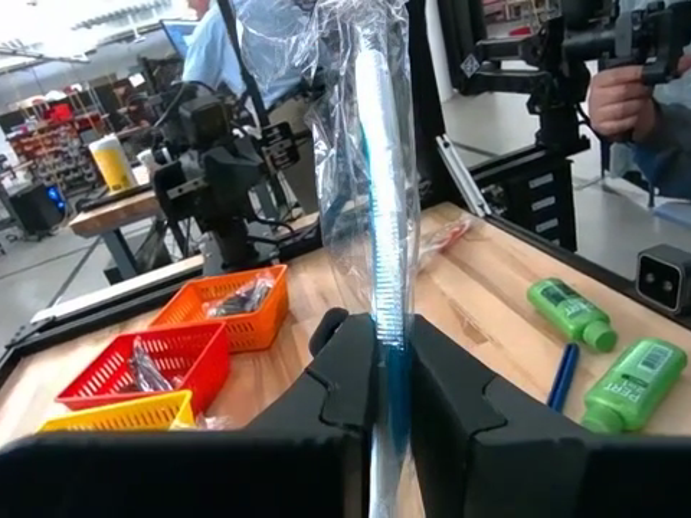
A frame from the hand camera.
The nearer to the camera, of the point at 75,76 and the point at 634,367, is the point at 634,367.
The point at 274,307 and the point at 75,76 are 5.29 m apart.
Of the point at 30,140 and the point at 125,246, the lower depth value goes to the point at 125,246.
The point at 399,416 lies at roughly 0.09 m from the camera.
